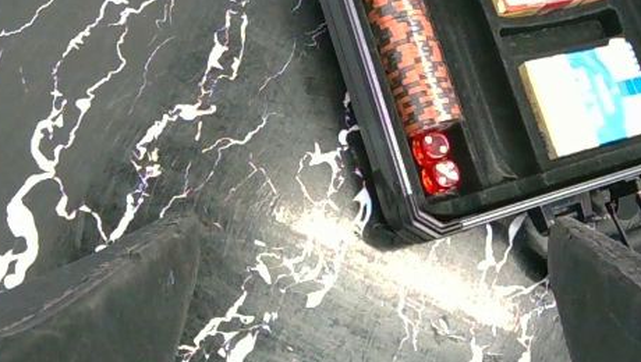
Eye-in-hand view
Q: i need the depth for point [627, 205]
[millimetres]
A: 379 millimetres
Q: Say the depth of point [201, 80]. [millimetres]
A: 363 millimetres
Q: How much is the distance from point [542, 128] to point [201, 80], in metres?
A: 0.214 metres
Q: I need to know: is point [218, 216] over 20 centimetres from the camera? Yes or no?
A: yes
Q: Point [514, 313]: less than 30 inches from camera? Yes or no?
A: yes
